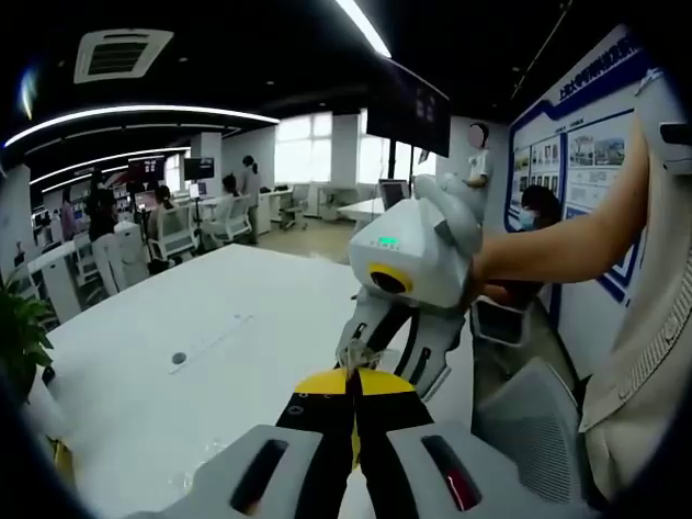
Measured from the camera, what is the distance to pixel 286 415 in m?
0.065

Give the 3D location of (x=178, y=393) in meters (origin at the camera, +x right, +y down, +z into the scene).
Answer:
(-0.338, 0.266, 0.313)

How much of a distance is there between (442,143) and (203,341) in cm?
129.9

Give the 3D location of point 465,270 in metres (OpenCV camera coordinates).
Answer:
(0.074, 0.007, 0.130)

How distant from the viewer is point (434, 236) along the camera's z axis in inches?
4.77

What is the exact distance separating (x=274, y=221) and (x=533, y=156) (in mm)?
5059

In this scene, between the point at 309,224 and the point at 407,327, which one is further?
the point at 309,224

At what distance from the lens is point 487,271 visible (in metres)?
0.191

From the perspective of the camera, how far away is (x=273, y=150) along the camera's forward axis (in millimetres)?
5416

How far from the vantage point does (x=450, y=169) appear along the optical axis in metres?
4.092

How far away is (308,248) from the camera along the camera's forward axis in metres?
3.580

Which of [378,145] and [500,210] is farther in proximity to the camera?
[378,145]

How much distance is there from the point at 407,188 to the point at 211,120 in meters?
5.868

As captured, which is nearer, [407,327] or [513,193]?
[407,327]

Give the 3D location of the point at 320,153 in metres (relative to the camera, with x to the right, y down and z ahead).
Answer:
(-0.609, -2.521, 5.082)

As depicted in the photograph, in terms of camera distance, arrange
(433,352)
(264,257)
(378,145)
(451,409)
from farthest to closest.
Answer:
(378,145) → (264,257) → (451,409) → (433,352)

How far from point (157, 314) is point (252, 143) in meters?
6.372

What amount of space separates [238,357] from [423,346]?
45.1 centimetres

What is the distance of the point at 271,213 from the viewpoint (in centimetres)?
470.0

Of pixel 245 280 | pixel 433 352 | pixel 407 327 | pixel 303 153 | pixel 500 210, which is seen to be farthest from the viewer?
pixel 303 153

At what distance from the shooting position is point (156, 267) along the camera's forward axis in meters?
2.360

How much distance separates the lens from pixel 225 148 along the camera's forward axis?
585.1 centimetres

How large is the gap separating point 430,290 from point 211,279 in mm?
888
